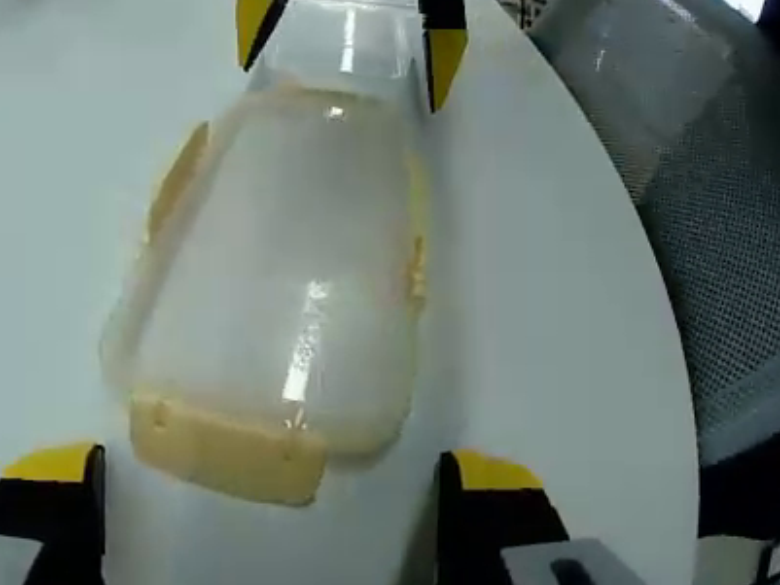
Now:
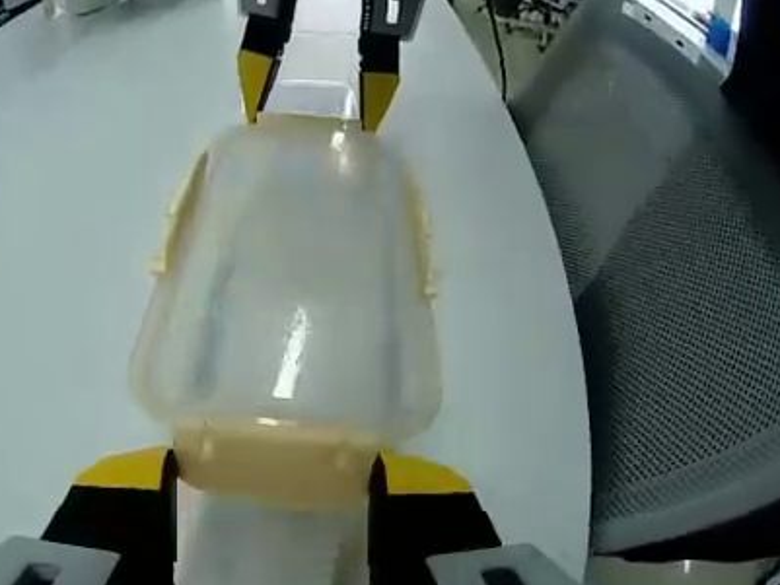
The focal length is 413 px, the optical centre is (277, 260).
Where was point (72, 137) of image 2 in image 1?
[64, 56]
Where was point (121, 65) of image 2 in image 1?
out of view
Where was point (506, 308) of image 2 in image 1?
[574, 199]
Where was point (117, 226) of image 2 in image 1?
[118, 122]
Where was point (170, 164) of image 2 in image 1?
[178, 65]
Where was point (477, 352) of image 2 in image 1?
[558, 240]
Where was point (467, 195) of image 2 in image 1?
[508, 97]
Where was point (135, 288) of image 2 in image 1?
[141, 178]
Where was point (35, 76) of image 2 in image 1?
[22, 19]
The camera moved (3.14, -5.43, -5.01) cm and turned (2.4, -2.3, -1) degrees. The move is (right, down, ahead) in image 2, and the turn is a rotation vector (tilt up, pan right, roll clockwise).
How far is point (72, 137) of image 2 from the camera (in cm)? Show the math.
Match in image 1: (64, 56)
Lens distortion: too large to triangulate
Estimated depth ≈ 39.0 cm
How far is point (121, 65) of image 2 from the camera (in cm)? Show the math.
Match in image 1: out of view, so can't triangulate
Estimated depth ≈ 50.2 cm
